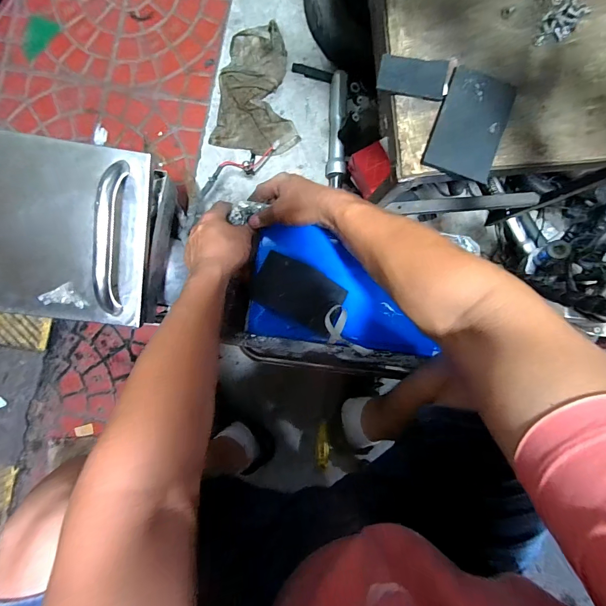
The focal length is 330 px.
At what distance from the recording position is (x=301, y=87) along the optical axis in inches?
30.05

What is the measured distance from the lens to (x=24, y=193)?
345mm

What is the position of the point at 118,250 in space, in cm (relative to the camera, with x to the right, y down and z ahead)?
(-20.0, -5.7, 35.8)

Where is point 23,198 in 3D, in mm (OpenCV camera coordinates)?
(-294, -111, 346)

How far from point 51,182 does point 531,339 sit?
0.455m

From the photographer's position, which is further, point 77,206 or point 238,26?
point 238,26

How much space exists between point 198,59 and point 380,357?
2.539ft

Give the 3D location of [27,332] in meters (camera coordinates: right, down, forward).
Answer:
(-0.609, 0.064, 0.734)

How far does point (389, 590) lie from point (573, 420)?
153 millimetres

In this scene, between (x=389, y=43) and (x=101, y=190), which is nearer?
(x=101, y=190)

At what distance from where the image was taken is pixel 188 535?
0.759 ft

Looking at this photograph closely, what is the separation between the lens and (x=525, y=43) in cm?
40.9

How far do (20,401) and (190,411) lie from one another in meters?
0.718

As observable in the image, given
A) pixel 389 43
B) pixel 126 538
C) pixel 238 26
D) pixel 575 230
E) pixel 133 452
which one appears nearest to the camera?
pixel 126 538

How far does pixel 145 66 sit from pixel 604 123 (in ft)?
2.892

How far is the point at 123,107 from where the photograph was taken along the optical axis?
2.492 ft

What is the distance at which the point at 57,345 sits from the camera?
749 mm

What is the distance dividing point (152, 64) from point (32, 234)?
629mm

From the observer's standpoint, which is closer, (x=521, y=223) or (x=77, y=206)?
(x=77, y=206)

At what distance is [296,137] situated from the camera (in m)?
0.756

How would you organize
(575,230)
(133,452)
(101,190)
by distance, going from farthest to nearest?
1. (575,230)
2. (101,190)
3. (133,452)

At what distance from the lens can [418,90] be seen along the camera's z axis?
402 millimetres

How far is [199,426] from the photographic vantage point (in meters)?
0.275
